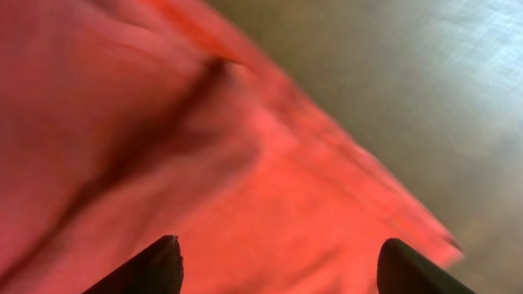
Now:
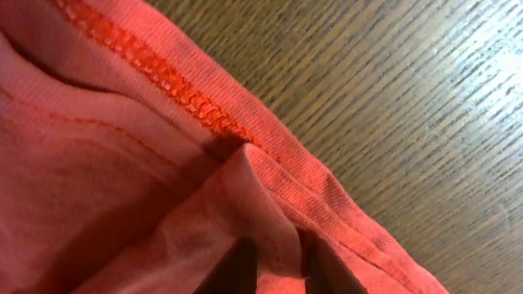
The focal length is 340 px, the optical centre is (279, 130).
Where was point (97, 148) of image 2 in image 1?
[131, 67]
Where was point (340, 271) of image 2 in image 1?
on the gripper
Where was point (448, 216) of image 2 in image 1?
[376, 107]
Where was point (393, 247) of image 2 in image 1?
[340, 133]
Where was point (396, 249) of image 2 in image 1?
[342, 134]
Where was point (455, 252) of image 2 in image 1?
[386, 137]
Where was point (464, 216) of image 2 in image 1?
[387, 107]
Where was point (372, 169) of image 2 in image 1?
[317, 73]
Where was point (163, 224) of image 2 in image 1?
[178, 122]
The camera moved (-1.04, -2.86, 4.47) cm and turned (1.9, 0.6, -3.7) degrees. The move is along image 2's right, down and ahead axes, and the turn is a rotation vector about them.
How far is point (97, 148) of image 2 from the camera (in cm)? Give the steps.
Same point in image 1: (131, 67)
Lens distortion: small
Without the rotation = (131, 67) rotated by (-1.9, -0.6, 3.7) degrees = (132, 69)
Parallax in y = 69 − 148 = -79 px
Pixels from centre = 69 − 130 = -61 px
Depth = (focal length × move down − pixels from centre × move ahead) / parallax = (340 × (-2.86) − (-61) × 4.47) / (-79) = (-972.4 − (-272.67)) / (-79) = -699.73 / (-79) = 8.9 cm
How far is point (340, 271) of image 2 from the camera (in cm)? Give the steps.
Same point in image 1: it moves with the camera, so can't triangulate
Depth ≈ 7.1 cm
